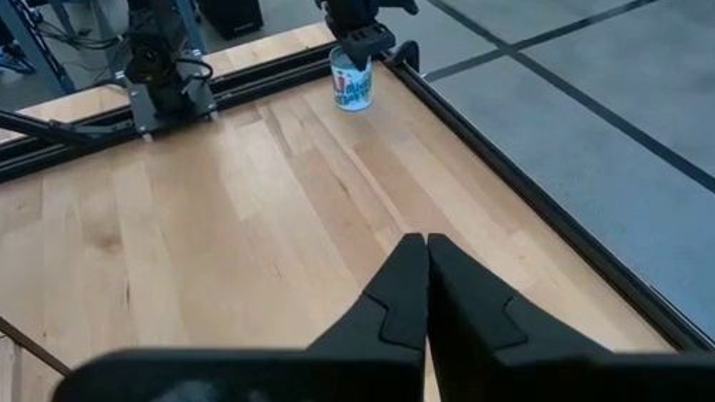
> So how far away from us is the point at 97,29 in this picture? A rough figure will do.
262 centimetres
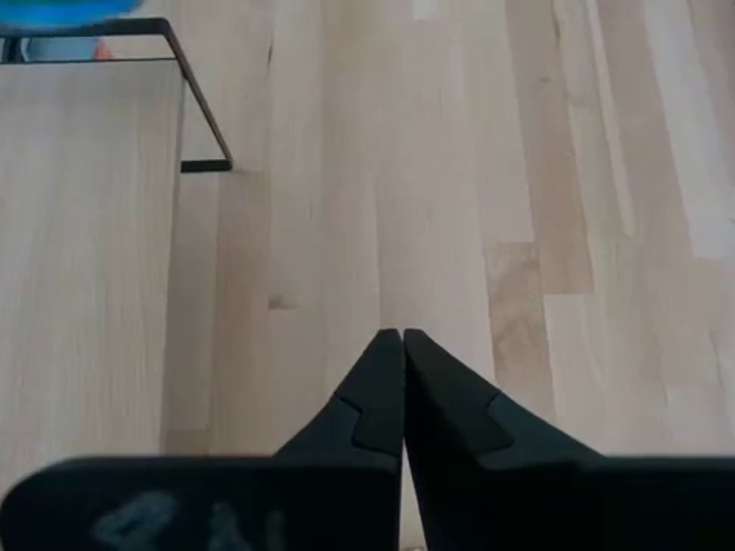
> So how far away from us is the point at 720,100 in this picture? A rough figure will do.
49 centimetres
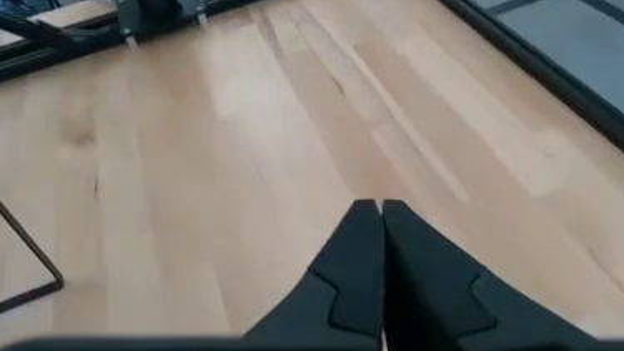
> So how far away from us is the point at 316,222 in this picture? A rough figure will do.
49 centimetres
